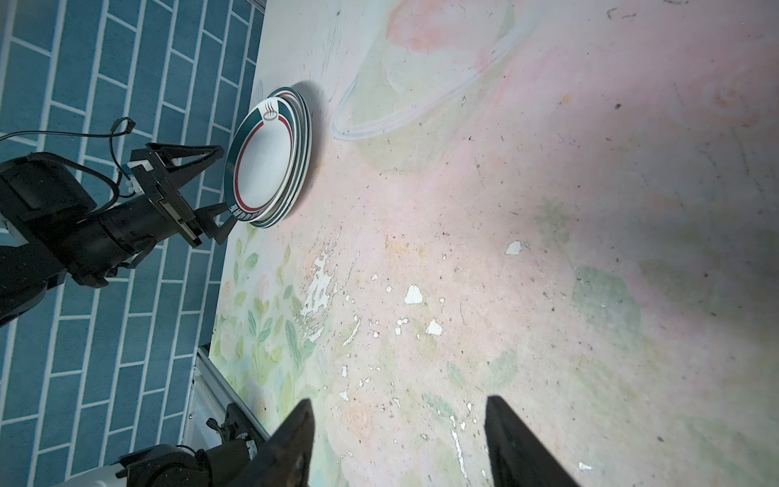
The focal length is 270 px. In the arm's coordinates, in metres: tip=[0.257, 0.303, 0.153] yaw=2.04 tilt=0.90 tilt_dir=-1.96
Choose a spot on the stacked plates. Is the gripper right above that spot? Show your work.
Stacked plates: pixel (266, 160)
Spot straight below the gripper: (516, 354)
Error right in the picture ≈ -0.359 m
Error up in the picture ≈ 0.245 m
Picture right, in the arm's axes = (cos(yaw), sin(yaw)) = (cos(2.04), sin(2.04)) = (-0.452, 0.892)
Picture up, in the arm's axes = (-sin(yaw), cos(yaw)) = (-0.892, -0.452)
Move = error right × picture right + error up × picture up = -0.359 × (-0.452, 0.892) + 0.245 × (-0.892, -0.452) = (-0.056, -0.431) m
New position = tip + move = (0.257, 0.303) + (-0.056, -0.431) = (0.201, -0.128) m
Distance to move = √((-0.056)² + (-0.431)²) = 0.435 m
Lined up (within 0.02 m)? 0.435 ≥ 0.02, so no
